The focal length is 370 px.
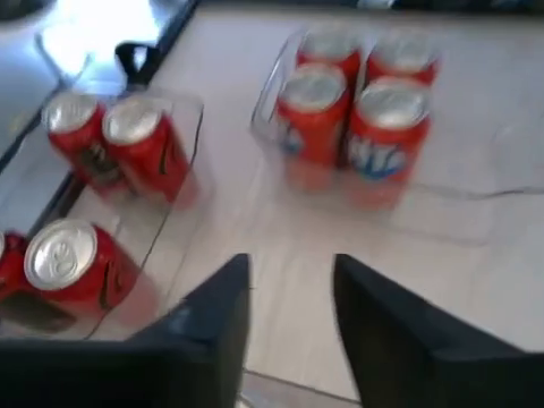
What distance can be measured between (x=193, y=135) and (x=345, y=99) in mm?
230

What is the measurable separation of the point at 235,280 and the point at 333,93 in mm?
262

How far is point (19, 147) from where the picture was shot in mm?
498

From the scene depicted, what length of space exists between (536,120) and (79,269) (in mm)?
502

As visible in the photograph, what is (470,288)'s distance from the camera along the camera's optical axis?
1.137ft

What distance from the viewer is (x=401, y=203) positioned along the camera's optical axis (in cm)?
40.0

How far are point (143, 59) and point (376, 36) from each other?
354 millimetres

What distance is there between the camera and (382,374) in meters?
0.07

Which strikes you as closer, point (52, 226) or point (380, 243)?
point (52, 226)

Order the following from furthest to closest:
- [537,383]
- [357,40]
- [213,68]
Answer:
[213,68] → [357,40] → [537,383]

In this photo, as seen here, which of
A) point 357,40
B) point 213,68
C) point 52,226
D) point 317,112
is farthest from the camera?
point 213,68

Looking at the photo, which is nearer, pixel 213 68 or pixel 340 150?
pixel 340 150

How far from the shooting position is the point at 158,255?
390 millimetres

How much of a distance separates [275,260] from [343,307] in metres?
0.29

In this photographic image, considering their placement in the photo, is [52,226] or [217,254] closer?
[52,226]

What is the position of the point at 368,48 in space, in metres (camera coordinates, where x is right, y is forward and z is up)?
(0.138, 0.539, 0.224)

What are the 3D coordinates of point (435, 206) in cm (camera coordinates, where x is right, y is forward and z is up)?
(17.0, 39.5, -0.3)

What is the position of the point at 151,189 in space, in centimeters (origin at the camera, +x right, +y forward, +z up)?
(-12.2, 36.3, 1.4)

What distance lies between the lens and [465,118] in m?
0.45

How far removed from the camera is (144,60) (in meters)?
0.56

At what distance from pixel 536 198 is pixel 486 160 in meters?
0.06

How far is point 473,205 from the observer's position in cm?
39.2

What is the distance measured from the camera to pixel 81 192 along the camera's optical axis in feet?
1.47
